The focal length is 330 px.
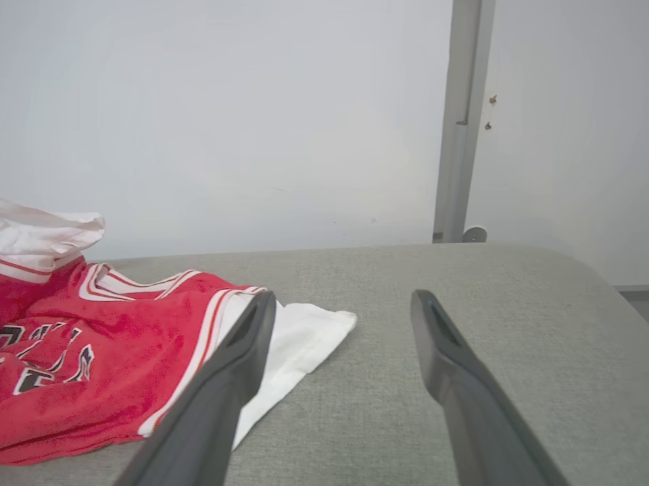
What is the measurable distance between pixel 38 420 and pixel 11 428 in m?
0.017

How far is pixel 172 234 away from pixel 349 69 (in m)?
0.398

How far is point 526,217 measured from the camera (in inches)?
24.00

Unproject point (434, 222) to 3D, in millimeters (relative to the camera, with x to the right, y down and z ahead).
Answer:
(200, -37, 604)

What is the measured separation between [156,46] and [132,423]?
44.3cm

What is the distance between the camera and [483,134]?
0.534 m

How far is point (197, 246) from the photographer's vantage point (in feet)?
1.968

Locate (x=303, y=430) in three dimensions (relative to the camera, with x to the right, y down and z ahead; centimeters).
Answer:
(-1.4, 12.0, 21.3)

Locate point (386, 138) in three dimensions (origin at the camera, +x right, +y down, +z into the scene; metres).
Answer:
(0.090, -0.153, 0.484)

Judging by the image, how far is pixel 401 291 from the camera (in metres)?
0.319

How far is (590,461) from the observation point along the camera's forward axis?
18.4 centimetres

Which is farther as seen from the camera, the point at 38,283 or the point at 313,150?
the point at 313,150

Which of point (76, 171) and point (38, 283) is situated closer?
point (38, 283)

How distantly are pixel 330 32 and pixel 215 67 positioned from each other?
0.519 feet

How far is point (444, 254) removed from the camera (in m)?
0.375

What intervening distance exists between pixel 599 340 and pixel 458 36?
423 millimetres

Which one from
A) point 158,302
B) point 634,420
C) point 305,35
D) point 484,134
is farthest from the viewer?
point 484,134

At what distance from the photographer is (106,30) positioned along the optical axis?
0.426 m

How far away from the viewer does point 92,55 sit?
0.443 meters

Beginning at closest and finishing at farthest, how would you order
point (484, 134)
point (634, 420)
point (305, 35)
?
point (634, 420), point (305, 35), point (484, 134)

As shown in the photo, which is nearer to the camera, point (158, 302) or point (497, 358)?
point (497, 358)

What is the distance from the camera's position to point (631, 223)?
601 millimetres

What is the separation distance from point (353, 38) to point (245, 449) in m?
0.451
